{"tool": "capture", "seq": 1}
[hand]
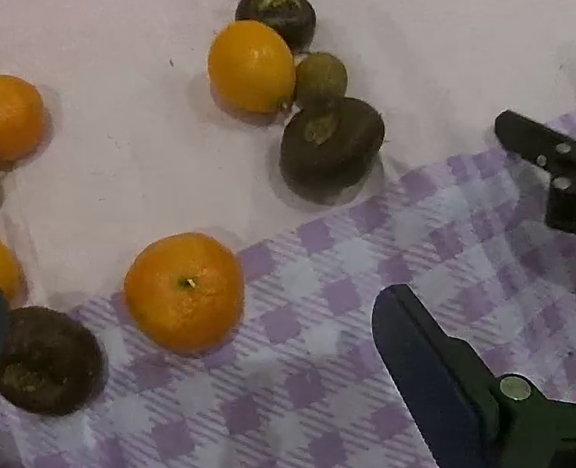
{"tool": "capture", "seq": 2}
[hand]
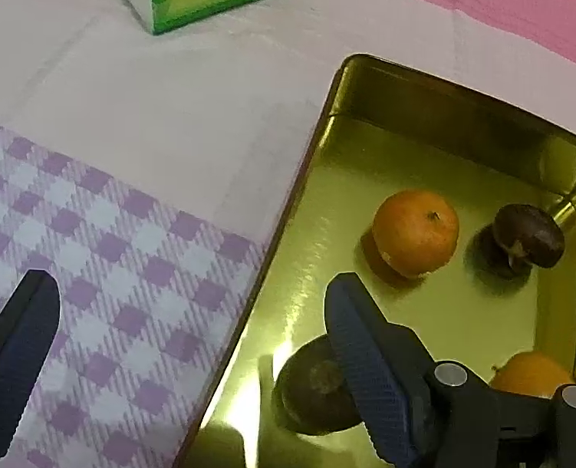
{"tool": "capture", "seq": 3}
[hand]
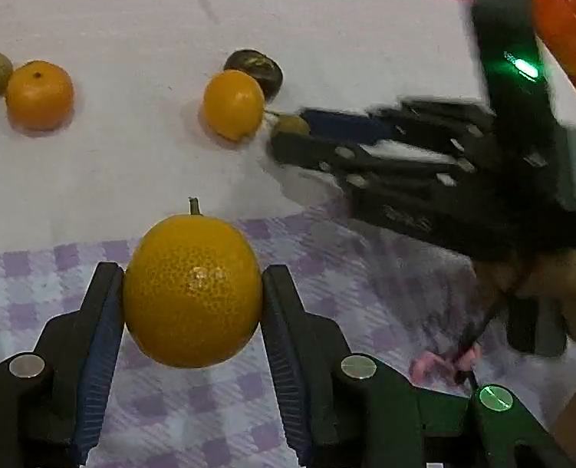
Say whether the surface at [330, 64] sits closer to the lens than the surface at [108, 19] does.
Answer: No.
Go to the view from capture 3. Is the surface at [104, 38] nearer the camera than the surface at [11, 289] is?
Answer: No.
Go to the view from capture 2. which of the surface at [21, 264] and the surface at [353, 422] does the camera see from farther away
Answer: The surface at [21, 264].
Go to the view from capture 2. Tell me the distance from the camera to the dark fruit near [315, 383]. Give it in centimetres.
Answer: Approx. 18.7 centimeters.
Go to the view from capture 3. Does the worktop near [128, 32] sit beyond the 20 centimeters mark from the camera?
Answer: Yes.
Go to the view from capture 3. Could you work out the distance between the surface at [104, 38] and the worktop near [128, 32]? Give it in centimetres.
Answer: Approx. 2.0 centimeters.
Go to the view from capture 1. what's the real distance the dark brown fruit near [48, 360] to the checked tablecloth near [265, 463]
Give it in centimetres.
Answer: Approx. 9.1 centimeters.
